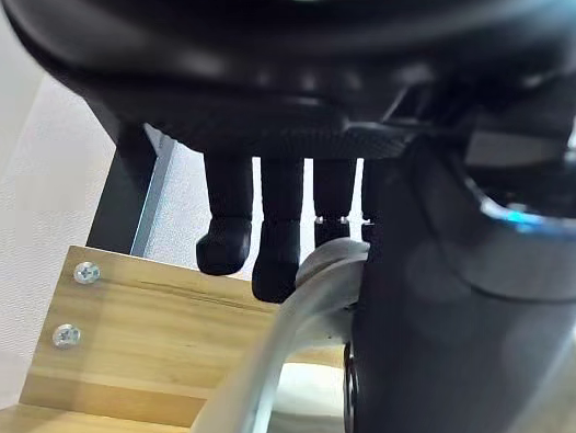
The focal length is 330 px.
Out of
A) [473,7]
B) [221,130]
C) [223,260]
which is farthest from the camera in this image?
[223,260]

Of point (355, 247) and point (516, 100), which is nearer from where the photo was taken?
point (516, 100)

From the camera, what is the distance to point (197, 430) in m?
0.09

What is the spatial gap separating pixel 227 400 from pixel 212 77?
0.230ft

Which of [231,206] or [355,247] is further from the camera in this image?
[231,206]

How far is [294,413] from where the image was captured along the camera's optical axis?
0.440 ft

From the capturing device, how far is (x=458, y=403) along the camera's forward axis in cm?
6.0

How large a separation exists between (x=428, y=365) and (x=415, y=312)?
11mm

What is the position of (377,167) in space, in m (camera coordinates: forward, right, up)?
(0.098, 0.027, 0.015)

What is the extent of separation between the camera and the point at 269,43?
0.04 meters

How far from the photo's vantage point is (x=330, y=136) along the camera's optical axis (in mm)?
68

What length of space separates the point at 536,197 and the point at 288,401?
13.5cm

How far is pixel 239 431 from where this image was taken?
64mm

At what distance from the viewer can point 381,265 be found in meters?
0.06

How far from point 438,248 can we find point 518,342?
2.2cm

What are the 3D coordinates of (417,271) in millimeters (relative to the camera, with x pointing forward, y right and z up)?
(55, 23, -10)

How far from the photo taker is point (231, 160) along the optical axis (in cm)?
11.1

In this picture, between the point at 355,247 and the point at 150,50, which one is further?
the point at 355,247

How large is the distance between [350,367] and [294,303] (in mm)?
22

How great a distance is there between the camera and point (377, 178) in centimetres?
9.5

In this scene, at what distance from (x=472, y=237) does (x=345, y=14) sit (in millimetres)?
35

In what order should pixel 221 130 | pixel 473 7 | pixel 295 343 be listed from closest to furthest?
pixel 473 7 → pixel 221 130 → pixel 295 343

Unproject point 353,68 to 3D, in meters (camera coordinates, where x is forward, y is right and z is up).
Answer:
(0.047, 0.009, 0.020)
